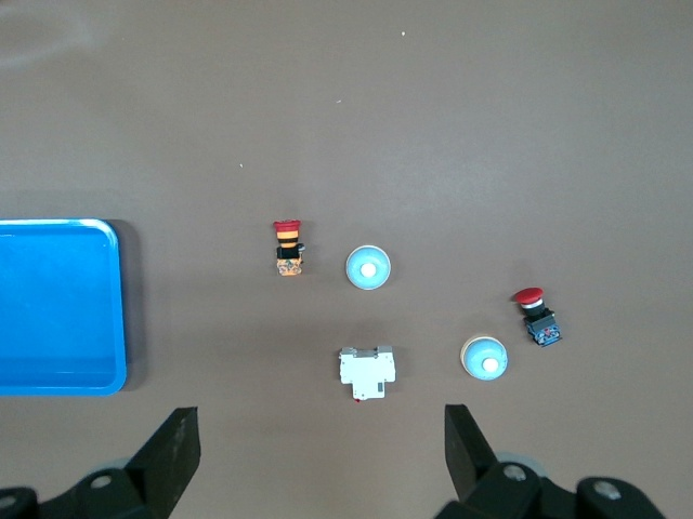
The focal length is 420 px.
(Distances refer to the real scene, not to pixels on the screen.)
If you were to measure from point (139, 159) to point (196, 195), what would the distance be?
0.100 meters

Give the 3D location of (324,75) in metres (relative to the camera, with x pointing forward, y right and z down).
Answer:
(0.588, -0.034, -0.263)

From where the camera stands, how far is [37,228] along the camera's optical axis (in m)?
0.595

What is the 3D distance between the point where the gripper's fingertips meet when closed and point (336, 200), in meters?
0.466

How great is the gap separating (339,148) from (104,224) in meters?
0.350

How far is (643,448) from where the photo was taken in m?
0.620

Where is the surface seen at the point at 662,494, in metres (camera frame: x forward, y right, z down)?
(0.625, 0.470, 0.351)

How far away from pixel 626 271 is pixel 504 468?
0.608 meters

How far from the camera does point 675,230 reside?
23.09 inches

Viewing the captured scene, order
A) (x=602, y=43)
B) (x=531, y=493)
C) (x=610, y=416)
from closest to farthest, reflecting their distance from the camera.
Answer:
(x=531, y=493) < (x=602, y=43) < (x=610, y=416)

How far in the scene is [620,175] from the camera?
58.3 centimetres

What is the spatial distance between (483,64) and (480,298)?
1.083ft

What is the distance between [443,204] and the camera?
0.599 meters

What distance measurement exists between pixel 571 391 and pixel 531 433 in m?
0.086

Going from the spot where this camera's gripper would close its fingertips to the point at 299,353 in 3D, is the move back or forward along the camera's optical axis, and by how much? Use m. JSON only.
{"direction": "forward", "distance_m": 0.467}

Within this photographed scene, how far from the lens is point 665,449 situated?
61.9 centimetres

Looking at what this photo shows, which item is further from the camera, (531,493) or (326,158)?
(326,158)

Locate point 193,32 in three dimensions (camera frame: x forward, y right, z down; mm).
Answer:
(590, -221, -325)

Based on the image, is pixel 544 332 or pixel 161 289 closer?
pixel 544 332

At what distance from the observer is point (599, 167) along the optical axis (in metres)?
0.583

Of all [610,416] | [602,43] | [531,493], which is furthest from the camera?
[610,416]

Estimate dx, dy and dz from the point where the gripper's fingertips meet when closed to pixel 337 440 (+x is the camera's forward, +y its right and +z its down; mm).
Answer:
(478, -7, 216)

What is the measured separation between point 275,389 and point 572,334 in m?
0.448

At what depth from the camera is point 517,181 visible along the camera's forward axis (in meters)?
0.590

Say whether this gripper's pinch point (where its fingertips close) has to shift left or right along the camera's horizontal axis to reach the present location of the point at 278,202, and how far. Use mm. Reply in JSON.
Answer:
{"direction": "left", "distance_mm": 91}

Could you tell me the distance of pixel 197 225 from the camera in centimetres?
61.8

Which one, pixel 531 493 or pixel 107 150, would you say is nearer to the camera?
pixel 531 493
